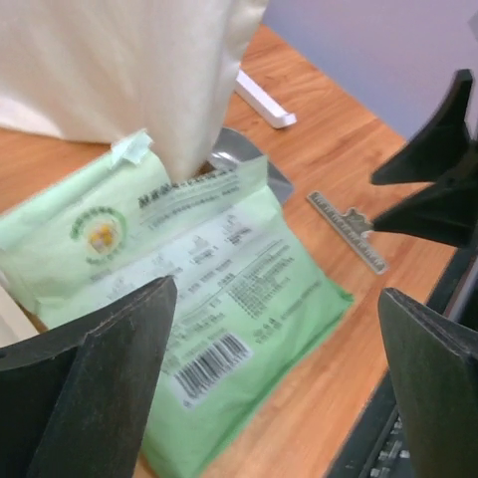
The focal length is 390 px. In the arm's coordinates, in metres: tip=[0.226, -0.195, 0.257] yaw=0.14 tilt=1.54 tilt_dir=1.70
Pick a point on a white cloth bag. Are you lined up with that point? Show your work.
White cloth bag: at (73, 70)
Where the gripper would land if lowered vertically: (187, 415)
Error right in the image ≈ -0.179 m
Error up in the image ≈ 0.307 m
Image right, in the arm's axes = (cos(yaw), sin(yaw)) = (cos(0.14), sin(0.14)) = (0.990, 0.140)
Image up, in the arm's axes = (-sin(yaw), cos(yaw)) = (-0.140, 0.990)
Move = error right · image right + error up · image up = -0.179 · (0.990, 0.140) + 0.307 · (-0.140, 0.990) = (-0.220, 0.279) m
Goal = tip + move = (0.226, -0.195) + (-0.220, 0.279) = (0.006, 0.084) m
Length of the move = √((-0.220)² + 0.279²) = 0.355 m
Lined up (within 0.02 m)? 0.355 ≥ 0.02, so no
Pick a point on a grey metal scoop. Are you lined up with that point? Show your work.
Grey metal scoop: at (234, 148)
Where the gripper would land if lowered vertically: (187, 415)
Error right in the image ≈ 0.012 m
Error up in the image ≈ 0.349 m
Image right, in the arm's axes = (cos(yaw), sin(yaw)) = (cos(0.14), sin(0.14)) = (0.990, 0.140)
Image up, in the arm's axes = (-sin(yaw), cos(yaw)) = (-0.140, 0.990)
Move = error right · image right + error up · image up = 0.012 · (0.990, 0.140) + 0.349 · (-0.140, 0.990) = (-0.037, 0.347) m
Goal = tip + move = (0.226, -0.195) + (-0.037, 0.347) = (0.189, 0.152) m
Length of the move = √((-0.037)² + 0.347²) = 0.349 m
Lined up (within 0.02 m)? 0.349 ≥ 0.02, so no
